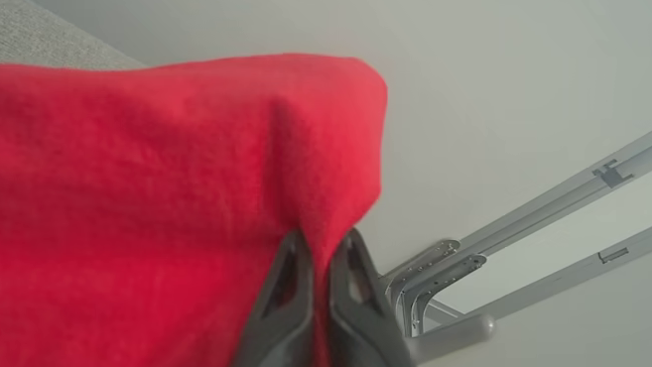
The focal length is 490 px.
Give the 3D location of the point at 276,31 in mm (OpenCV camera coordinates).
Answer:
(-60, -181, 584)

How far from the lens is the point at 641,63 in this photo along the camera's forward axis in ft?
1.952

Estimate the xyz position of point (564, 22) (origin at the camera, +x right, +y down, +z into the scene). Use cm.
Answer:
(27.1, -18.4, 56.6)

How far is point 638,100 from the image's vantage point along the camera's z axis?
62.9cm

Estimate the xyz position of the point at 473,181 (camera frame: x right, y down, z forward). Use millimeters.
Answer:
(217, -4, 729)

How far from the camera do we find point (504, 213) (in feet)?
2.535

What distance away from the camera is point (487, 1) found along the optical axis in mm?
555

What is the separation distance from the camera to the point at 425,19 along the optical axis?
0.569 metres

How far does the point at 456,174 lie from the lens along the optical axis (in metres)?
0.723

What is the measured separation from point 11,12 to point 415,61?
431 millimetres

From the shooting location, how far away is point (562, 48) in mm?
588

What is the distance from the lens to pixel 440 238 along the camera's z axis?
81.8cm

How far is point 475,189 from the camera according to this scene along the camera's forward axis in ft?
2.437
